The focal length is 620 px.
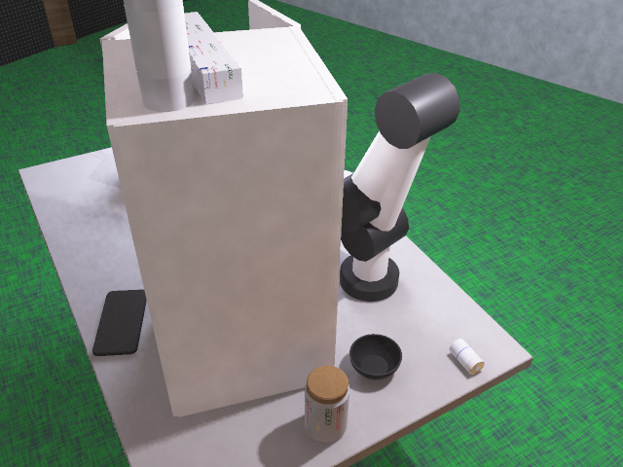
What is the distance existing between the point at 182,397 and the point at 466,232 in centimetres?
164.5

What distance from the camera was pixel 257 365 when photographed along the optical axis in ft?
3.327

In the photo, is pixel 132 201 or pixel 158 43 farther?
pixel 132 201

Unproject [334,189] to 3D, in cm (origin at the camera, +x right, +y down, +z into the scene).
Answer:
(3.1, -5.9, 83.0)

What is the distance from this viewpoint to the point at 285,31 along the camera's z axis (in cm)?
91.3

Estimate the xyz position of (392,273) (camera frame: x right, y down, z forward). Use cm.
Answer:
(16.6, 8.3, 126.0)

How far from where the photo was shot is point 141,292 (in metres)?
1.254

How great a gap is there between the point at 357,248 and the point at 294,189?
1.296 feet

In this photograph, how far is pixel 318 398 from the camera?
36.69 inches

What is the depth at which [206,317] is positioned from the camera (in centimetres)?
91.5

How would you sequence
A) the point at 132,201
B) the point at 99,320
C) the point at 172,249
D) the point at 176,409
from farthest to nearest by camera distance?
the point at 99,320
the point at 176,409
the point at 172,249
the point at 132,201

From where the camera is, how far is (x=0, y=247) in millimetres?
2323

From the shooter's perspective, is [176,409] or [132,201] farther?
[176,409]

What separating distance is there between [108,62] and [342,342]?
635 mm

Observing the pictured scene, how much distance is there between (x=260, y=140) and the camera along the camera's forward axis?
753mm

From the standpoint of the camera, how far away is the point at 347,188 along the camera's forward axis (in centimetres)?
107.7

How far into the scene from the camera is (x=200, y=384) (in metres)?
1.005

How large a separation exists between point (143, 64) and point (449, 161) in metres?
2.269

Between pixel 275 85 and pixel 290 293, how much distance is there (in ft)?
1.031

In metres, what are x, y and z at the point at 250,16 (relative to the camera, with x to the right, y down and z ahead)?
(-0.099, -0.356, 1.023)

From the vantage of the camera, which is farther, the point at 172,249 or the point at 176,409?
the point at 176,409

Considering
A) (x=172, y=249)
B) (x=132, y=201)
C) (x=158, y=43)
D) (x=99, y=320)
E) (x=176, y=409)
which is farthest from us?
(x=99, y=320)

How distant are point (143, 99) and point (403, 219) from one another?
0.603 meters
